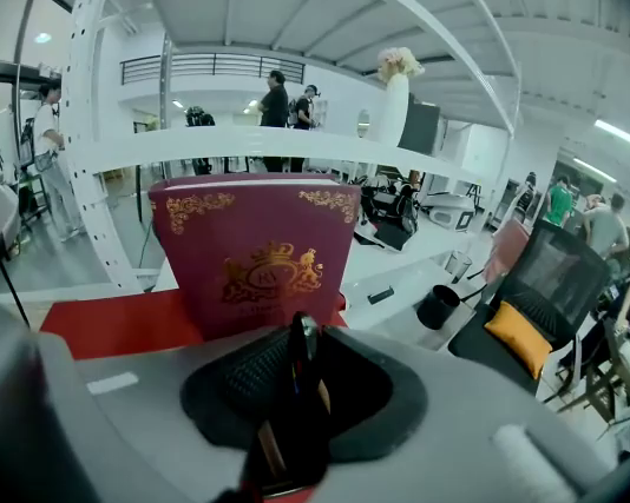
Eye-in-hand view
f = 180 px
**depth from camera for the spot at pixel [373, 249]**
Approx. 71.5 cm.

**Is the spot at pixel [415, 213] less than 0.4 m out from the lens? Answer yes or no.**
No.

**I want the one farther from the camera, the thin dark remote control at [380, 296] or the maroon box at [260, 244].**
The thin dark remote control.

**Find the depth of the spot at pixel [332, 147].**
Approx. 31.7 cm.

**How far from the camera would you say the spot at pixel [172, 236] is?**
Approx. 10.4 cm.

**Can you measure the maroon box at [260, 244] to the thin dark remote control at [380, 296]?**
Approx. 81.2 cm.

